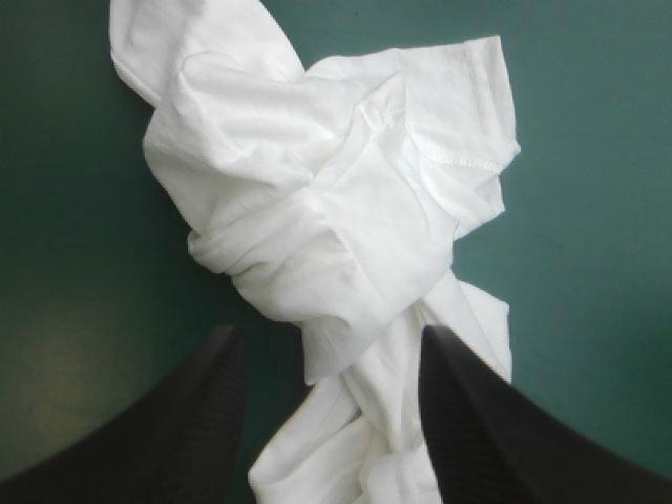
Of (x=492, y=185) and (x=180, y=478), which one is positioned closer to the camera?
(x=180, y=478)

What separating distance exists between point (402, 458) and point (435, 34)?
0.204 metres

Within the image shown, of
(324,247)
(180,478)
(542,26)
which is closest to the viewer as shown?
(180,478)

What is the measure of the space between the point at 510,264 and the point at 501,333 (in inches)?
1.42

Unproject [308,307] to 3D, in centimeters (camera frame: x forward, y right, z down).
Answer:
(19.0, -0.9, 3.0)

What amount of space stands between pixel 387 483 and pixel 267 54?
18.8 centimetres

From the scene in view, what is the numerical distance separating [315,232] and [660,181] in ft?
0.631

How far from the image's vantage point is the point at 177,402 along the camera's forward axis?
83mm

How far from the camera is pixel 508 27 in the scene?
0.272 m

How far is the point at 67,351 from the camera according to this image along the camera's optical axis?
0.235 m

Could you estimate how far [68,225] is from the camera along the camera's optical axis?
242 mm

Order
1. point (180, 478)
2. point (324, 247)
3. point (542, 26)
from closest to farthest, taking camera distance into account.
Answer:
point (180, 478), point (324, 247), point (542, 26)

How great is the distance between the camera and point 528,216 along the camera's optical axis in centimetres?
25.9

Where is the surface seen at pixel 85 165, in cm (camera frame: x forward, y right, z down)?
(24.7, -11.6, -2.9)

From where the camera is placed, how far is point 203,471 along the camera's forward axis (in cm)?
8.7

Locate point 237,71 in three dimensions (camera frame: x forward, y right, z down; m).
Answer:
(0.196, -0.035, -0.058)

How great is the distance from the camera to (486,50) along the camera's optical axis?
0.879 feet

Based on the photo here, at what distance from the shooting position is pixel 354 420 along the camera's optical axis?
23.2 centimetres

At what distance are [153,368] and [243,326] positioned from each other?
4.3cm

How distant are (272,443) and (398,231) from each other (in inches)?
4.17

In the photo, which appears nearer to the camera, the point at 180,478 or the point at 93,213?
the point at 180,478

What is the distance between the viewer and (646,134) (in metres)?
0.270
